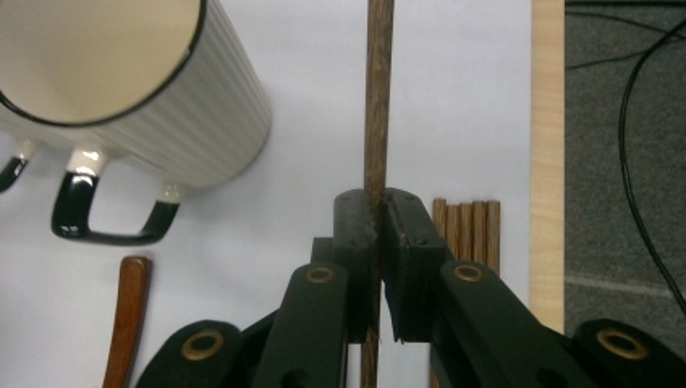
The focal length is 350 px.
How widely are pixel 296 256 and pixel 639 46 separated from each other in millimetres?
1206

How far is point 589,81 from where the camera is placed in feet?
3.06

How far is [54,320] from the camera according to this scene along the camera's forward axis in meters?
0.20

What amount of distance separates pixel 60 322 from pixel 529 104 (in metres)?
0.30

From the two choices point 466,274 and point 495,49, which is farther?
point 495,49

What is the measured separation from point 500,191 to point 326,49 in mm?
141

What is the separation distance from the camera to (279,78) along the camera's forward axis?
226 millimetres

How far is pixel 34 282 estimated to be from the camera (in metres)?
0.20

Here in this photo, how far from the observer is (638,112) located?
909 millimetres

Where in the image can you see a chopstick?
[377,97]

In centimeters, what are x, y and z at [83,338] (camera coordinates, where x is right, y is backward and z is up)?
(-14.6, -19.6, -8.1)

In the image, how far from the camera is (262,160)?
21.3 centimetres

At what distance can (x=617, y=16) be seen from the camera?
0.97m

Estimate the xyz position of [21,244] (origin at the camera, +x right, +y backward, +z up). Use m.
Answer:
(-0.194, -0.211, -0.030)

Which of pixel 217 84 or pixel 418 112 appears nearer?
pixel 217 84

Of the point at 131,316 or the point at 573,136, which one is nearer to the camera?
the point at 131,316

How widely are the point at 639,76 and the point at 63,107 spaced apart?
123.6 centimetres

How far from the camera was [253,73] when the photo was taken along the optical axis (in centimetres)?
18.3
